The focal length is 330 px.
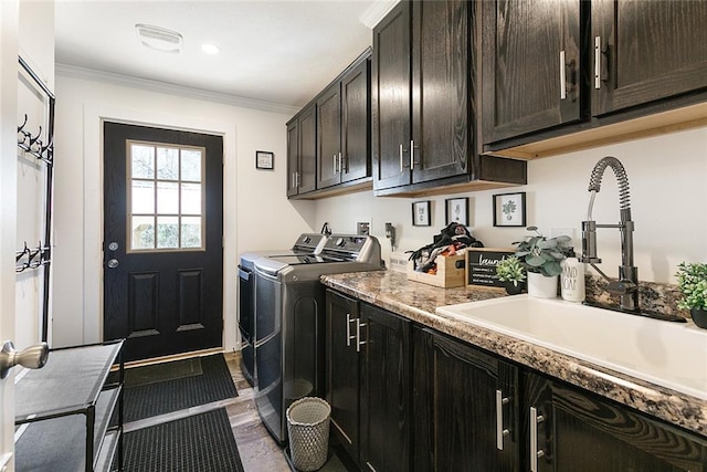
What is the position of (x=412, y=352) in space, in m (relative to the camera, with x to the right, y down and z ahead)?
(0.21, 0.42, 1.17)

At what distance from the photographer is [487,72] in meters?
1.22

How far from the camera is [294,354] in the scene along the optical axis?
1805mm

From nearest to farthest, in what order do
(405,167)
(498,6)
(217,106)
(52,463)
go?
(52,463), (498,6), (405,167), (217,106)

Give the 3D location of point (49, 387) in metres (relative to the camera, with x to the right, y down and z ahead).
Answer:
(-1.08, 0.54, 1.15)

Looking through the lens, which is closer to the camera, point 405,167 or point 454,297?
point 454,297

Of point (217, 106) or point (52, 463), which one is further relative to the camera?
point (217, 106)

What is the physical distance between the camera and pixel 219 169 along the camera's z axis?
3.11 metres

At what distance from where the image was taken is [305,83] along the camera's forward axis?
9.32 ft

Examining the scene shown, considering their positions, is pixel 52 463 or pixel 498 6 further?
pixel 498 6

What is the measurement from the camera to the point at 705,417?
0.50 m

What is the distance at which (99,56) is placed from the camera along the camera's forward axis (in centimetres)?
241

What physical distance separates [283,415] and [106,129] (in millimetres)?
2665

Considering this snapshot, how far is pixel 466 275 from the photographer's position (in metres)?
1.49

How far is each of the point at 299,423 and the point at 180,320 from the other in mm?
1897

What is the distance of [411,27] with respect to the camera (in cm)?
158

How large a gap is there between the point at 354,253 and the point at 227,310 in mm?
1625

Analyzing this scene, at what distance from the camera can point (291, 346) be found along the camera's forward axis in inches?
70.7

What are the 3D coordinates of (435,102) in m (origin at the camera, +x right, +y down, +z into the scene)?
(0.36, -0.59, 1.44)

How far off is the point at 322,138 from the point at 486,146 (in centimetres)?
159

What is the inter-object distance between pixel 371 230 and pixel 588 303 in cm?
160

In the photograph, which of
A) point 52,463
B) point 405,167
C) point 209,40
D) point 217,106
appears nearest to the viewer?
point 52,463

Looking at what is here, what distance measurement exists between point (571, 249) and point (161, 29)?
2591mm
